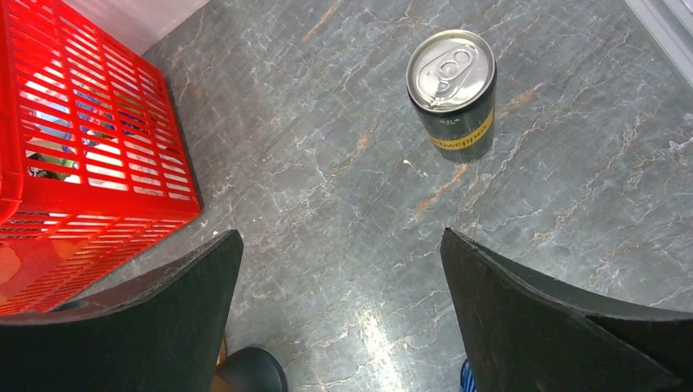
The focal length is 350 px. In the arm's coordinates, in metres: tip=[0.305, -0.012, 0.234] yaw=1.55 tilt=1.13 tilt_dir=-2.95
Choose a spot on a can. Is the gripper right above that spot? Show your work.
Can: pixel (451, 69)
Spot straight below the gripper: (435, 254)
Error right in the picture ≈ 0.044 m
Error up in the picture ≈ 0.108 m
Picture right, in the arm's axes = (cos(yaw), sin(yaw)) = (cos(1.55), sin(1.55)) = (0.021, 1.000)
Picture up, in the arm's axes = (-sin(yaw), cos(yaw)) = (-1.000, 0.021)
Move = error right × picture right + error up × picture up = 0.044 × (0.021, 1.000) + 0.108 × (-1.000, 0.021) = (-0.107, 0.046) m
Goal = tip + move = (0.305, -0.012) + (-0.107, 0.046) = (0.198, 0.034) m
Length of the move = √((-0.107)² + 0.046²) = 0.116 m
Lined up (within 0.02 m)? 0.116 ≥ 0.02, so no
